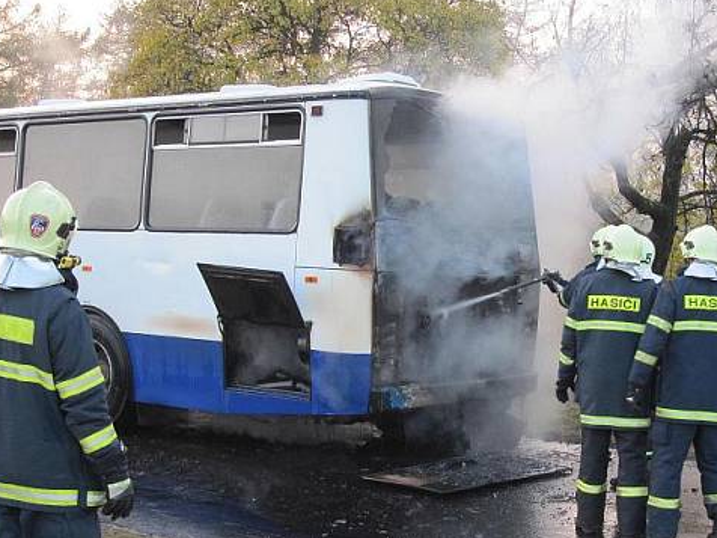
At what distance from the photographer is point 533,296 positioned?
9381mm

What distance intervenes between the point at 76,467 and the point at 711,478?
3952mm

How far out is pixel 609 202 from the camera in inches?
419

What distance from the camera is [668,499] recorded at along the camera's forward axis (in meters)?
6.13

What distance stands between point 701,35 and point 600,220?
93.5 inches

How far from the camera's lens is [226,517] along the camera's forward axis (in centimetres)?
716

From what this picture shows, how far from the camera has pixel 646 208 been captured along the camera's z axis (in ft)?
33.3

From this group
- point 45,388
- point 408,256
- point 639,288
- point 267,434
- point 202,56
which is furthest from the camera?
point 202,56

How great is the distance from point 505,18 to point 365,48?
2.24 meters

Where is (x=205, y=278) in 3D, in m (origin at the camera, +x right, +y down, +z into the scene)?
(-1.21, 0.08, 8.85)

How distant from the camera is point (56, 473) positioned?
3.67 meters

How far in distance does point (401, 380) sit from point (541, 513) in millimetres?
1658

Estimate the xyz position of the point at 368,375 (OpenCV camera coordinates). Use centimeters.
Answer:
(7, 79, 813)

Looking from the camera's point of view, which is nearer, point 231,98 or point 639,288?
point 639,288

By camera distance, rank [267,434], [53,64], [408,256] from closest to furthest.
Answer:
[408,256] < [267,434] < [53,64]

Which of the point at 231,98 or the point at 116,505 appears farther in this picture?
the point at 231,98

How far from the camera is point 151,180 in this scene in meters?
9.67

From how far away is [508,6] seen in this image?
1704 centimetres

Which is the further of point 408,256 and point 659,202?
point 659,202

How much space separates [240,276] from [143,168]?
180cm

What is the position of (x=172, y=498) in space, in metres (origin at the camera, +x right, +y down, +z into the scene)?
(-1.30, 1.60, 7.72)

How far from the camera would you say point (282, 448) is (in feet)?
31.2

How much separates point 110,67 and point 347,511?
109 ft
